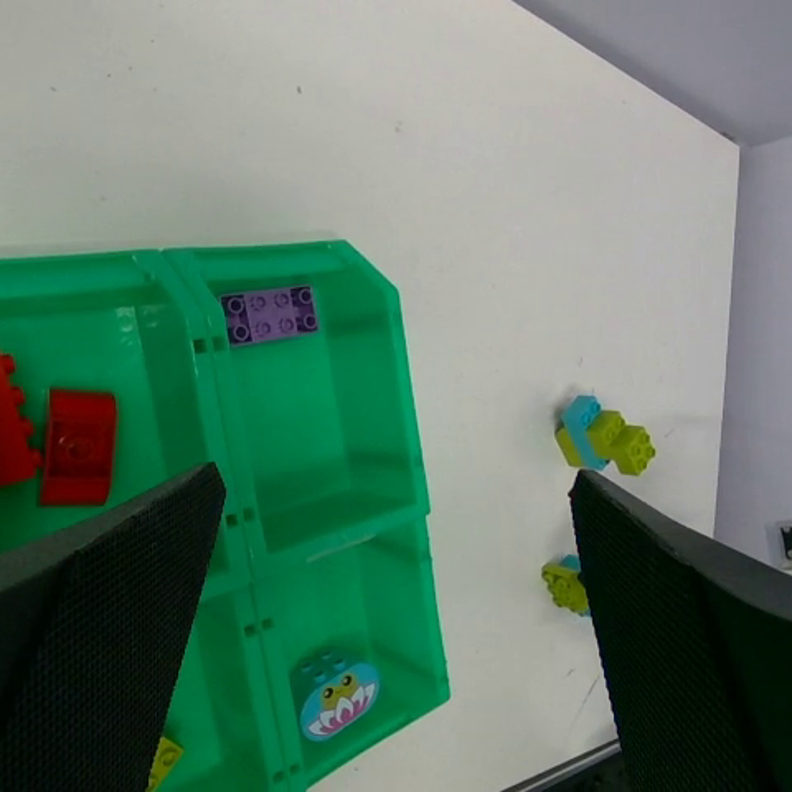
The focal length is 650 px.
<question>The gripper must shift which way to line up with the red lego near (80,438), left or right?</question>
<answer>Left.</answer>
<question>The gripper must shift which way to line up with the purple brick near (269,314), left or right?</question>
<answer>Left.</answer>
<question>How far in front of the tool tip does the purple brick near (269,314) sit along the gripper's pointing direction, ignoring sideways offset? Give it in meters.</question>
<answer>Approx. 0.214 m.</answer>
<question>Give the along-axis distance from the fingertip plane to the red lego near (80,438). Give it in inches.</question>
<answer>Approx. 4.4 in.</answer>
